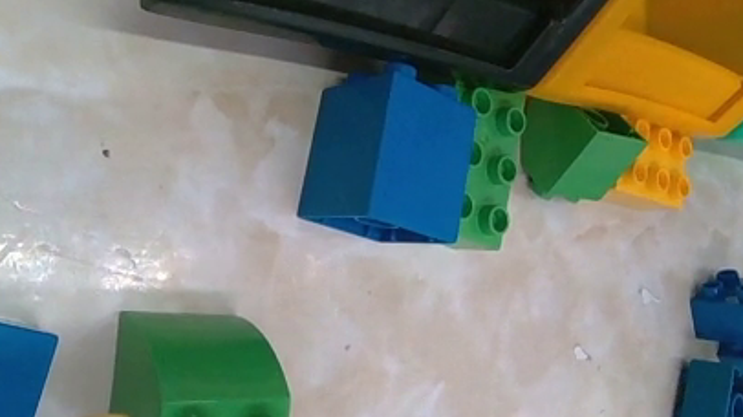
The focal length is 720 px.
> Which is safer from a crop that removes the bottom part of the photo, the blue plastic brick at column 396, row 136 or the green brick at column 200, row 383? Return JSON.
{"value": "the blue plastic brick"}
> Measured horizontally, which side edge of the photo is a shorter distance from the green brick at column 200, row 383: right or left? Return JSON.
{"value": "left"}
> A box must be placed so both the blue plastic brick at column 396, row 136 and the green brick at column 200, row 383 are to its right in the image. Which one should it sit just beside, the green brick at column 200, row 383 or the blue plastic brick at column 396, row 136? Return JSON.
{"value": "the green brick"}
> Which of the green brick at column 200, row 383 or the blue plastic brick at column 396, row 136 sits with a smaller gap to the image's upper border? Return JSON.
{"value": "the blue plastic brick"}
